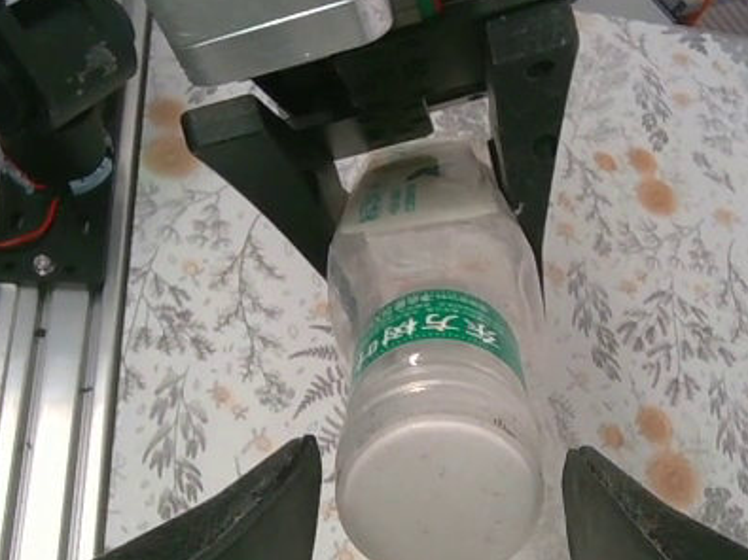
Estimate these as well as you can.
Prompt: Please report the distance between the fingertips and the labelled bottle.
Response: 5.3 cm

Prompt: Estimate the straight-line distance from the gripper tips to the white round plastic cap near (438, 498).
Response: 1.3 cm

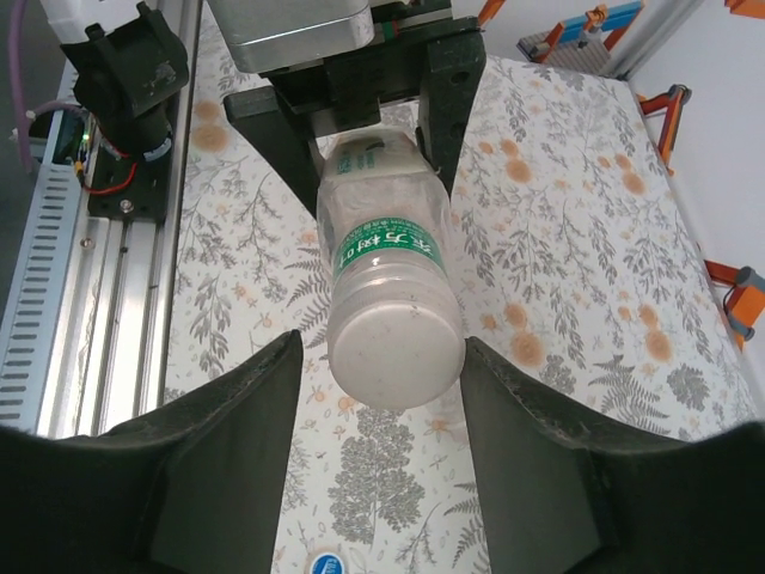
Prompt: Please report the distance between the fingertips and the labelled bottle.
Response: 2.3 cm

